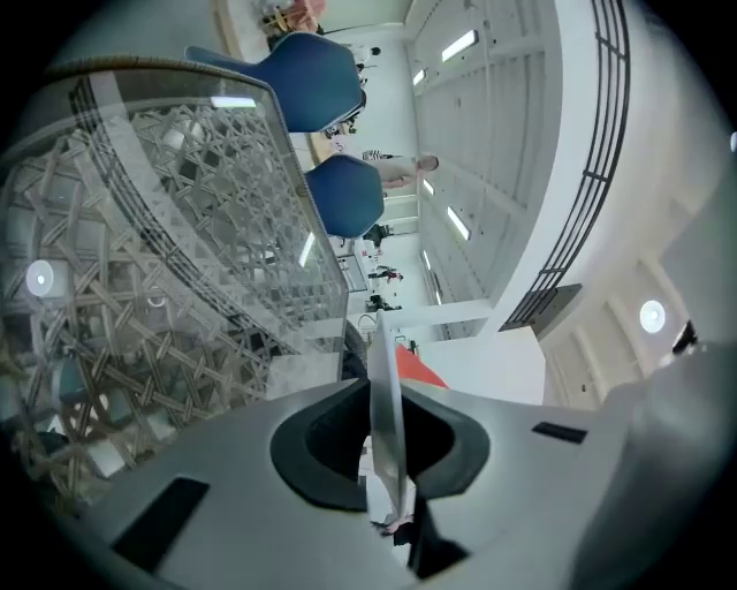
further back: the point at (331,202) or the point at (433,160) ... The point at (433,160).
the point at (517,368) distance from lens ... 8 feet.
nearer of the point at (341,281) and the point at (477,263) ... The point at (341,281).
the point at (491,186) z-depth ... 7 feet.
lens-to-point at (282,184) distance ... 1 foot.
